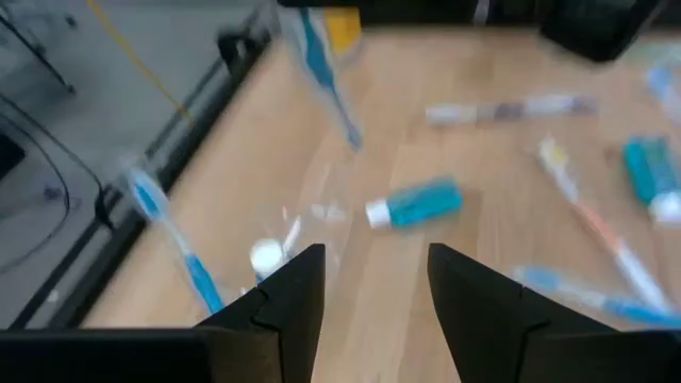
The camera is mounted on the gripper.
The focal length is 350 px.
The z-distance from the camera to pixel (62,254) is 1472 millimetres.
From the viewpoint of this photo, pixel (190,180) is 411 millimetres away.
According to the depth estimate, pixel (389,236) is 327 millimetres from the camera.
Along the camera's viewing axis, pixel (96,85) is 2227 millimetres out.
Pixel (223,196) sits 388 millimetres from the camera.
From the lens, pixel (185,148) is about 425 millimetres away.
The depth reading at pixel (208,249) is 351 millimetres.
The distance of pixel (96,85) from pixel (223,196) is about 2465 millimetres.
